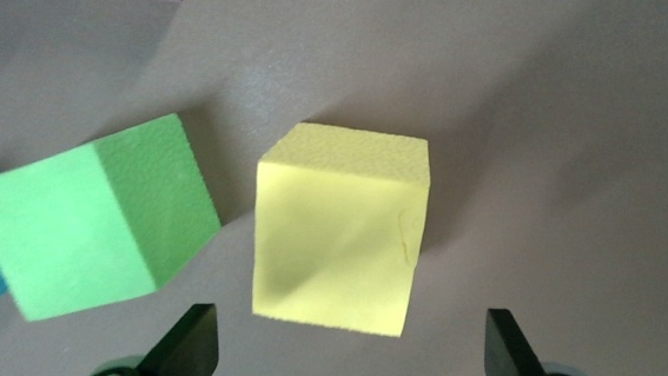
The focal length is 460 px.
The separation between the fingertips and the yellow block at (342,193) measures 0.050 meters.
Measured along the approach axis, the fingertips are short of the green block at (103,218) by 0.006 meters.
Pointing the fingers straight at the green block at (103,218) calls for a shift of 0.092 meters left and 0.040 meters up.
